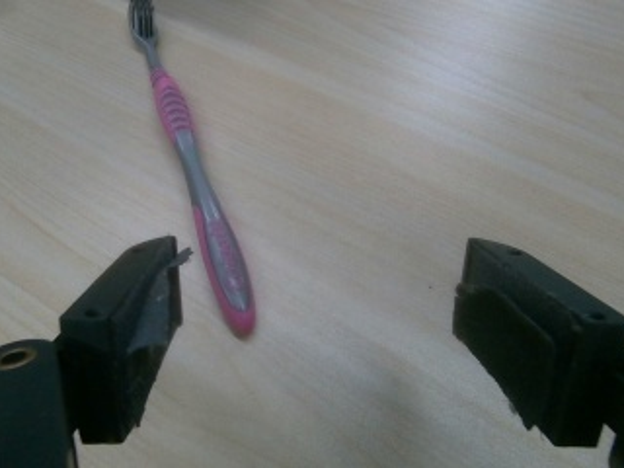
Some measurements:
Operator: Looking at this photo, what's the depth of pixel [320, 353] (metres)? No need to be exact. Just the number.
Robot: 0.13
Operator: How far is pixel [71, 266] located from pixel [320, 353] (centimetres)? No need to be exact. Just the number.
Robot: 9
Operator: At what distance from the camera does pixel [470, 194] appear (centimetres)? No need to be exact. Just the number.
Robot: 17
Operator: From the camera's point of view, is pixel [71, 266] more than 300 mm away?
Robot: Nope
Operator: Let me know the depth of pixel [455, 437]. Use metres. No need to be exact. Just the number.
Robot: 0.12
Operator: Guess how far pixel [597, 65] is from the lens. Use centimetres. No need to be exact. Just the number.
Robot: 21
